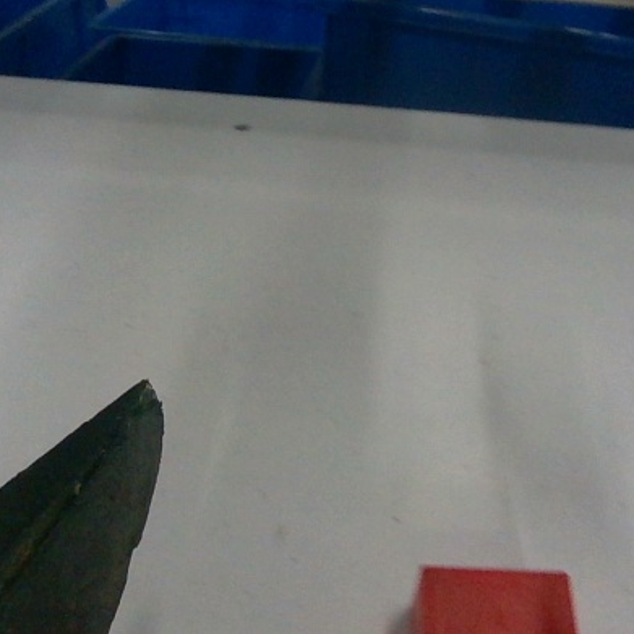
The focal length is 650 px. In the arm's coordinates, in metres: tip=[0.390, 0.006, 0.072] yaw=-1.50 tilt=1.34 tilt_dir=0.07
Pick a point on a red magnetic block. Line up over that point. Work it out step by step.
Red magnetic block: pixel (493, 600)
Spot straight below the gripper: (409, 570)
Error right in the picture: about 0.018 m
Error up in the picture: about -0.006 m
Picture right, in the arm's axes = (cos(yaw), sin(yaw)) = (cos(-1.50), sin(-1.50)) = (0.071, -0.997)
Picture up, in the arm's axes = (-sin(yaw), cos(yaw)) = (0.997, 0.071)
Move = error right * picture right + error up * picture up = 0.018 * (0.071, -0.997) + (-0.006) * (0.997, 0.071) = (-0.005, -0.018) m
New position = tip + move = (0.390, 0.006) + (-0.005, -0.018) = (0.385, -0.012) m
Length of the move = sqrt((-0.005)^2 + (-0.018)^2) = 0.019 m
Lined up before the move (within 0.02 m)? 0.019 < 0.02, so yes
